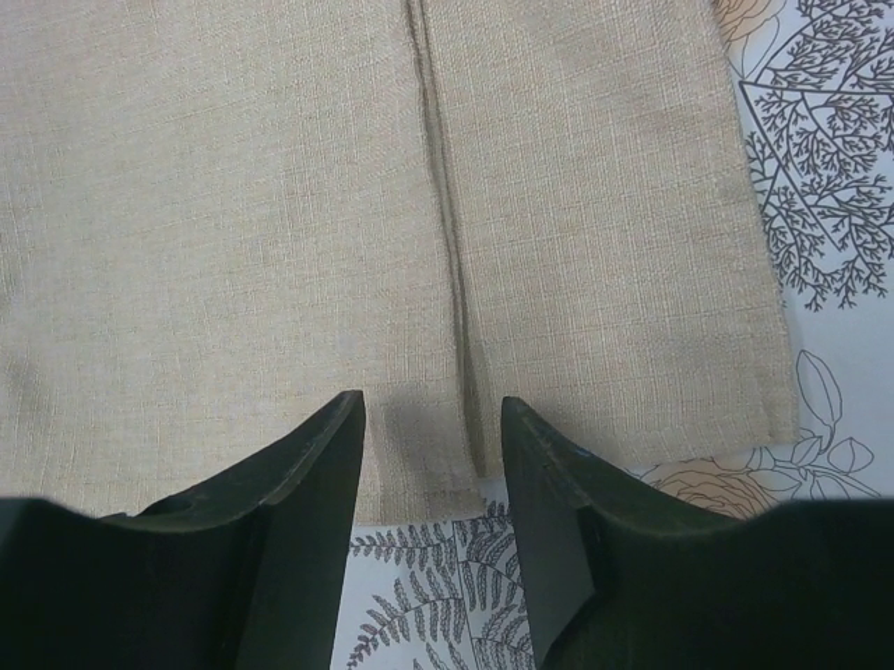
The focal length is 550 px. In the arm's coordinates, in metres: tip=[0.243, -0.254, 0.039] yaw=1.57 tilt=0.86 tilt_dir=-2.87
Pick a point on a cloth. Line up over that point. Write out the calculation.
Cloth: pixel (442, 208)
Where the gripper would land: (443, 399)
Gap right in the image ~ -0.001 m
Gap up in the image ~ 0.056 m
Image right, in the arm's axes = (cos(yaw), sin(yaw)) = (cos(1.57), sin(1.57)) = (0.001, 1.000)
Image up, in the arm's axes = (-sin(yaw), cos(yaw)) = (-1.000, 0.001)
Move = gap right * image right + gap up * image up = -0.001 * (0.001, 1.000) + 0.056 * (-1.000, 0.001) = (-0.056, -0.001) m
New position = tip + move = (0.243, -0.254) + (-0.056, -0.001) = (0.187, -0.255) m
Distance to move = sqrt((-0.056)**2 + (-0.001)**2) = 0.056 m
Already lined up (within 0.02 m)? 0.056 >= 0.02, so no
